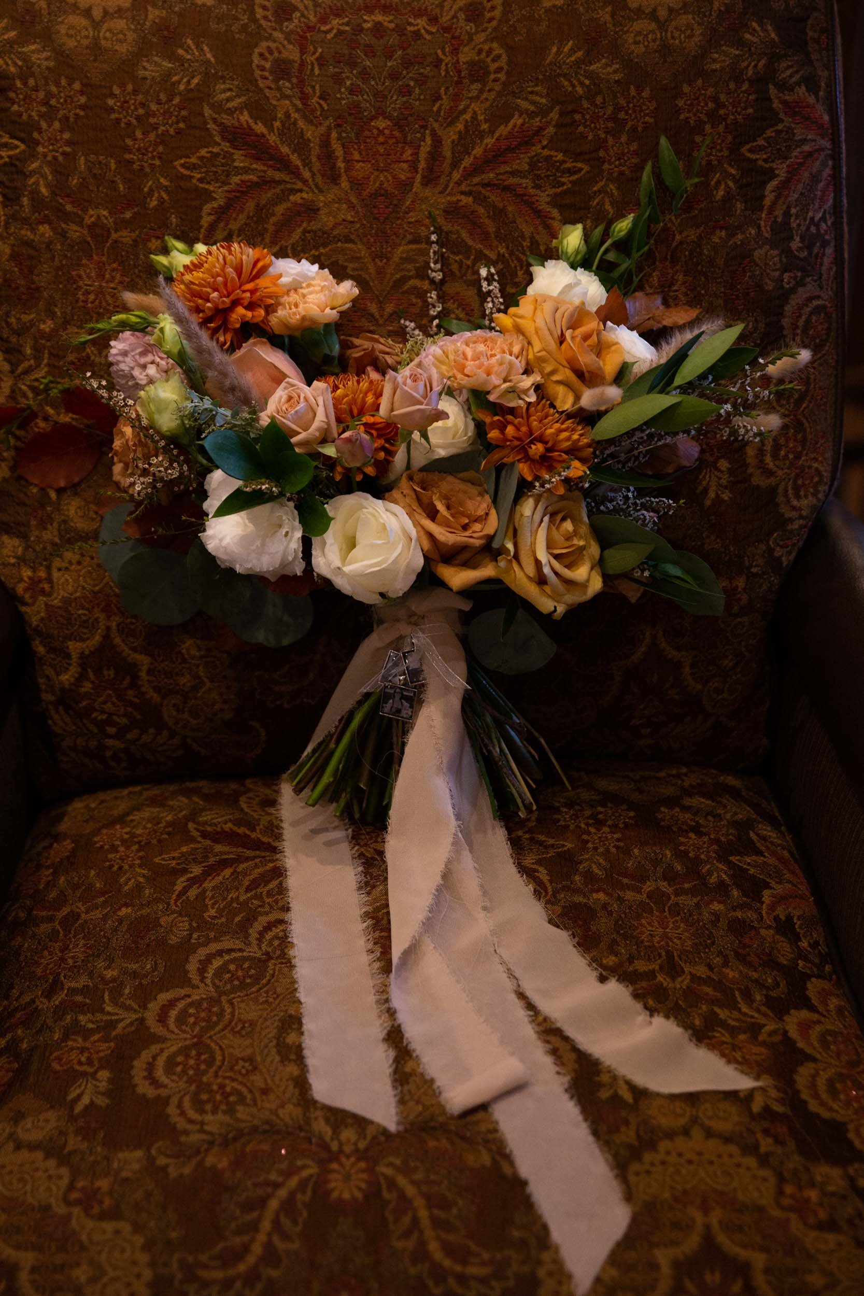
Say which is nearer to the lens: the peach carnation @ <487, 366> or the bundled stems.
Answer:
The peach carnation.
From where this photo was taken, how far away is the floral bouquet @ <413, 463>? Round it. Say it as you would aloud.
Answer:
Seventy-one centimetres.
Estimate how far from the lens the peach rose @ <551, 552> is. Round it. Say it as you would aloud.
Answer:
Sixty-nine centimetres.
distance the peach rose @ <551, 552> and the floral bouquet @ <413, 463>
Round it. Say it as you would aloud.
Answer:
Ten centimetres.
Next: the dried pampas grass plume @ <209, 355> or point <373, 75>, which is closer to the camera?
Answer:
The dried pampas grass plume @ <209, 355>.
